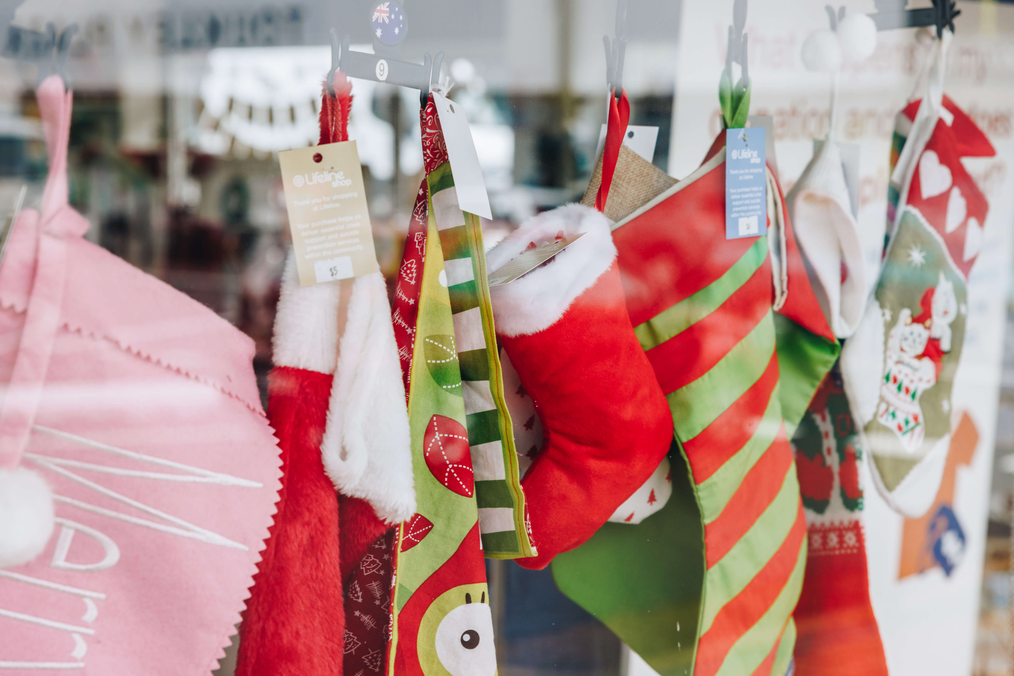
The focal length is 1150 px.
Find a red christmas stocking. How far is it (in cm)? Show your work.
Location: (919, 299)
Edges: (894, 506), (947, 31)
Apparent size = sqrt((947 - 894)**2 + (506 - 31)**2) = 478 px
Real size ~ 45.3 cm
Distance from the camera = focal length * real size / apparent size = 1150 * 45.3 / 478 = 109.0 cm
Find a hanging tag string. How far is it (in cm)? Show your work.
Location: (612, 144)
Edges: (600, 211), (623, 89)
Apparent size = sqrt((623 - 600)**2 + (211 - 89)**2) = 124 px
Real size ~ 9.6 cm
Distance from the camera = focal length * real size / apparent size = 1150 * 9.6 / 124 = 89.0 cm
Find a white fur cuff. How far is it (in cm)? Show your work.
Location: (369, 408)
Edges: (363, 275), (381, 518)
Apparent size = sqrt((381 - 363)**2 + (518 - 275)**2) = 244 px
Real size ~ 16.4 cm
Distance from the camera = focal length * real size / apparent size = 1150 * 16.4 / 244 = 77.3 cm
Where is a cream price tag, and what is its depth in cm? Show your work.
Location: (328, 212)
Edges: (316, 146), (339, 279)
Apparent size = sqrt((339 - 316)**2 + (279 - 146)**2) = 135 px
Real size ~ 9.2 cm
Distance from the camera = focal length * real size / apparent size = 1150 * 9.2 / 135 = 78.4 cm
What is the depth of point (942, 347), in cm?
112.0
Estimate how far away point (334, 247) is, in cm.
78.8
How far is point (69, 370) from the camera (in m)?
0.727
